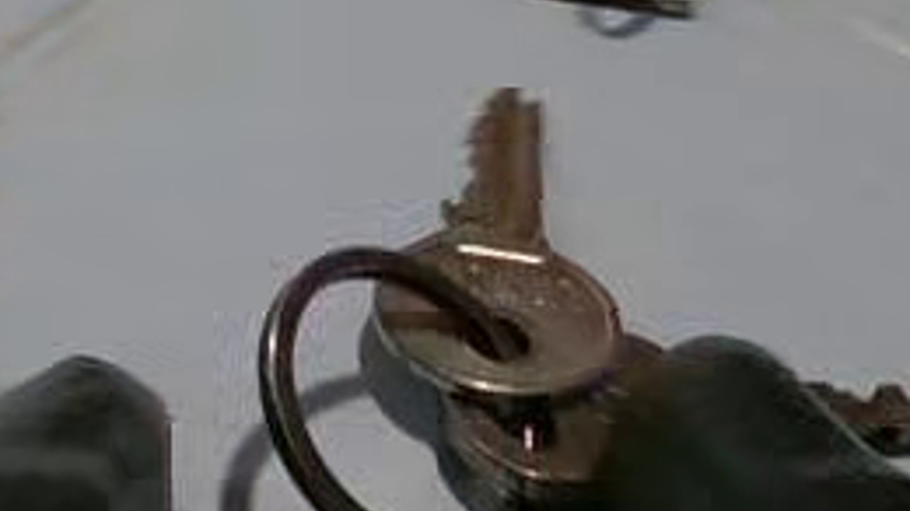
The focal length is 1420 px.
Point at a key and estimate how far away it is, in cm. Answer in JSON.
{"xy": [491, 246], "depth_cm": 13.1}
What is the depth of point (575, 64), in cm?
14.9
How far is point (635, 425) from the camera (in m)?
0.106
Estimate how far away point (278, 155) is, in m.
0.136
